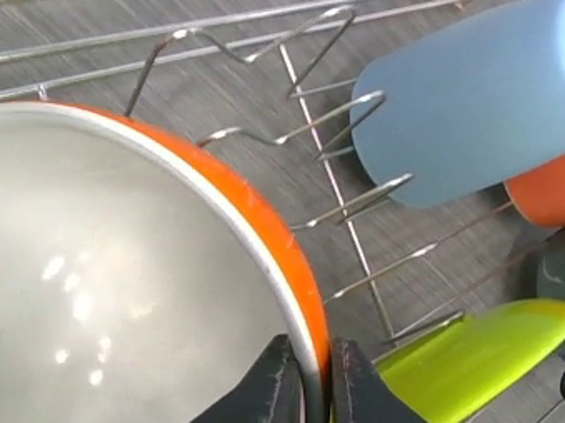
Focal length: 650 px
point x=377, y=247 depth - 13.4 inches
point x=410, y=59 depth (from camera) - 11.3 inches
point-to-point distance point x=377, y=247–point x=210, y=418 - 10.1 inches
